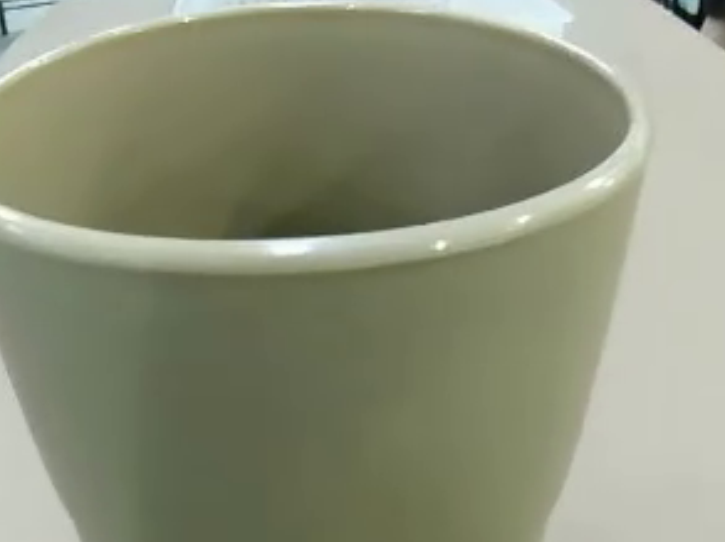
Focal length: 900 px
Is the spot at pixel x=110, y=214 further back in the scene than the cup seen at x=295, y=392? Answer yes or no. yes
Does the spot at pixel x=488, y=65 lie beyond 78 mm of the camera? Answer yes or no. yes
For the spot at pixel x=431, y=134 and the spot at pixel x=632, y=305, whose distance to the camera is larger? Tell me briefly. The spot at pixel x=632, y=305, it's more distant.
